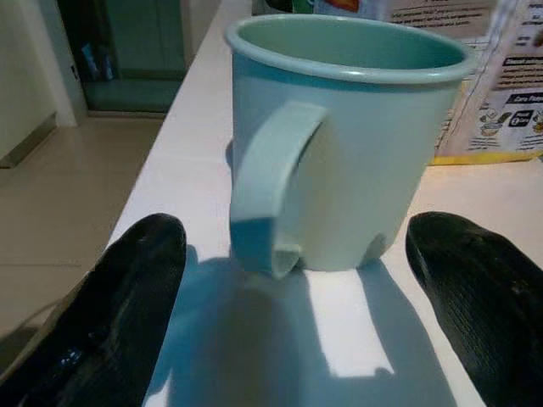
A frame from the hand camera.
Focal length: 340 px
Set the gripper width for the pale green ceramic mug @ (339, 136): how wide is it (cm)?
7.1
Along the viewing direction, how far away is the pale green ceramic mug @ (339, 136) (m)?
0.097
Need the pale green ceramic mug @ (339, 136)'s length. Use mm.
103
